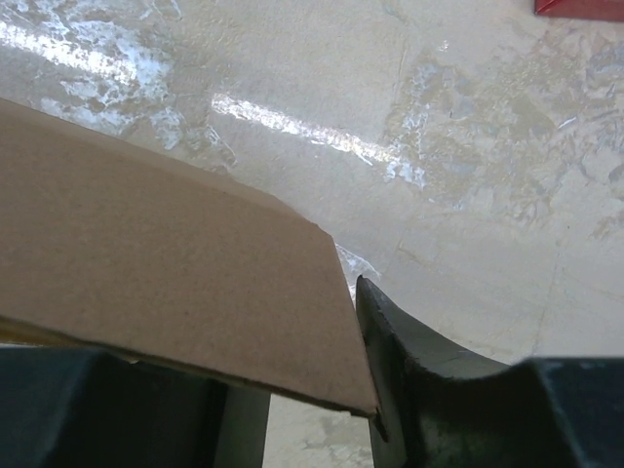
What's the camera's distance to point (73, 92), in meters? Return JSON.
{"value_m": 0.195}

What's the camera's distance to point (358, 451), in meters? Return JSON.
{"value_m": 0.281}

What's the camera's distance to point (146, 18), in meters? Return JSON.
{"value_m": 0.195}

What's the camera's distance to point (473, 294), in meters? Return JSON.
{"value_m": 0.275}

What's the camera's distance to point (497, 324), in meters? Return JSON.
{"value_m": 0.286}

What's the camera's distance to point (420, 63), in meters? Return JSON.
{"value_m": 0.232}

